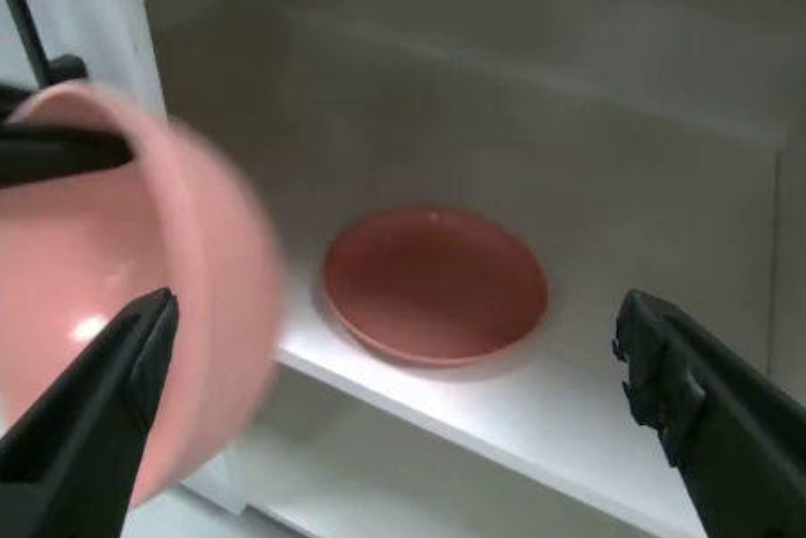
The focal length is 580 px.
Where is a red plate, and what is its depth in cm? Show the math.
Position in the image: (433, 283)
Edge pixels: (320, 286), (547, 286)
Size in the image = 547 - 320 = 227 px
Actual size ≈ 16.1 cm
Depth = focal length * actual size / size in the image = 580 * 16.1 / 227 = 41.1 cm
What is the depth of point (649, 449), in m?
0.348
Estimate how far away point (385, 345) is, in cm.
38.2
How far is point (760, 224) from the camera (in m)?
0.496
